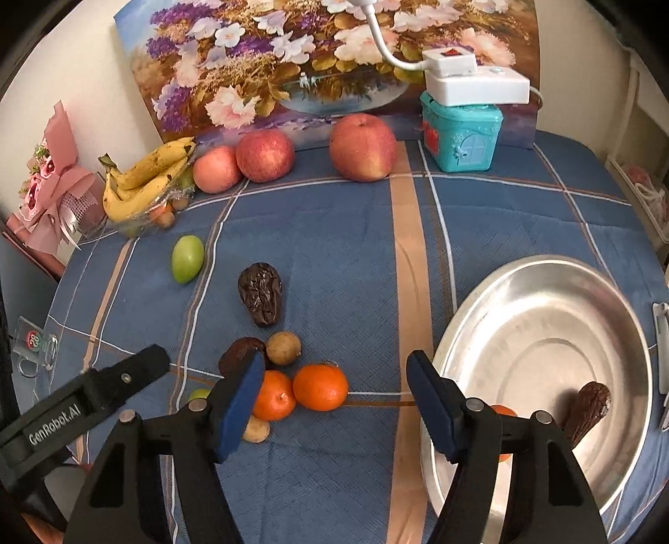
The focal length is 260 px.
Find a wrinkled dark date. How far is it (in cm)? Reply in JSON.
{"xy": [259, 284], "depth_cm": 20.2}
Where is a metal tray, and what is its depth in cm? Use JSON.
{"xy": [544, 327], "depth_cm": 15.6}
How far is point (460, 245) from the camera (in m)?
0.199
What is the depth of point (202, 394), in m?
0.161
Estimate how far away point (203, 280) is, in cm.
25.1
